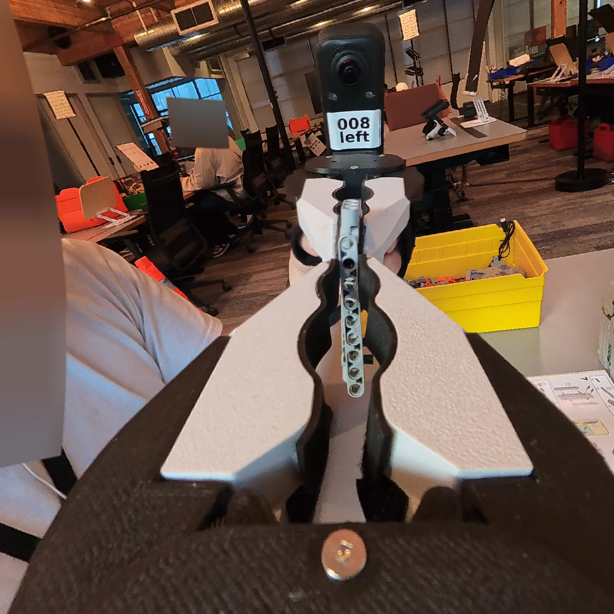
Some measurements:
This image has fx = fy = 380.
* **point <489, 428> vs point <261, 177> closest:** point <489, 428>
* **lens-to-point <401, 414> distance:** 7.3 centimetres
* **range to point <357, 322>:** 15.5 centimetres
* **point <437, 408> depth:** 7.3 centimetres
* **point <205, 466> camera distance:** 6.9 centimetres
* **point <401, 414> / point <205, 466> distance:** 3.7 centimetres
